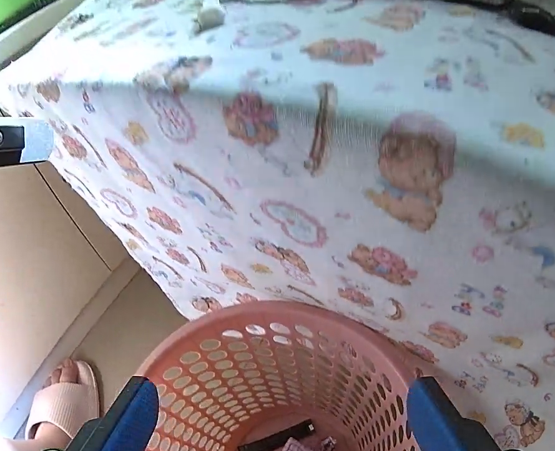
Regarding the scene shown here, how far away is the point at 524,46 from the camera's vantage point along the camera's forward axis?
15.4 cm

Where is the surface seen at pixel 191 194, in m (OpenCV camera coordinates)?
(-0.047, -0.018, 0.209)

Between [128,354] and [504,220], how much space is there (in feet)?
1.820

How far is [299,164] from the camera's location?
138 millimetres

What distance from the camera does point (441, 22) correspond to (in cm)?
17.3

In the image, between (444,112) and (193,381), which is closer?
(444,112)

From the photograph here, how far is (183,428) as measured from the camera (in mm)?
334

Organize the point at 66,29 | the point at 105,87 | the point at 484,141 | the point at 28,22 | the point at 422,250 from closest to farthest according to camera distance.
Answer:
the point at 484,141 < the point at 422,250 < the point at 105,87 < the point at 66,29 < the point at 28,22

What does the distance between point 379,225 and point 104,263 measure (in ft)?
1.661

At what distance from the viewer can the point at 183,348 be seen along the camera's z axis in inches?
12.09

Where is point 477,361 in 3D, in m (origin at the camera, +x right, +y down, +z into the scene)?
(0.126, 0.082, 0.207)

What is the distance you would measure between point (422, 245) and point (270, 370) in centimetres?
28.7

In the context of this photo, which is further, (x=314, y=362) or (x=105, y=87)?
(x=314, y=362)

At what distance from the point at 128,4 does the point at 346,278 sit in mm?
288

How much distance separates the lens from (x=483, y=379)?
224mm

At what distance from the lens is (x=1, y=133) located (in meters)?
0.111

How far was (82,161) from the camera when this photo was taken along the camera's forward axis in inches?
10.00

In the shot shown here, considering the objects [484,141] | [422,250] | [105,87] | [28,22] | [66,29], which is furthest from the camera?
[28,22]

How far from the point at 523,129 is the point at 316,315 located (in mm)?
227

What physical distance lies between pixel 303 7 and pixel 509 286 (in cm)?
18.1

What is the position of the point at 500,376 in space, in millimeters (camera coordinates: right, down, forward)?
(147, 95, 207)

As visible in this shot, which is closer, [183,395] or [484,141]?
[484,141]

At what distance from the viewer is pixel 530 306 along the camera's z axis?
0.419ft
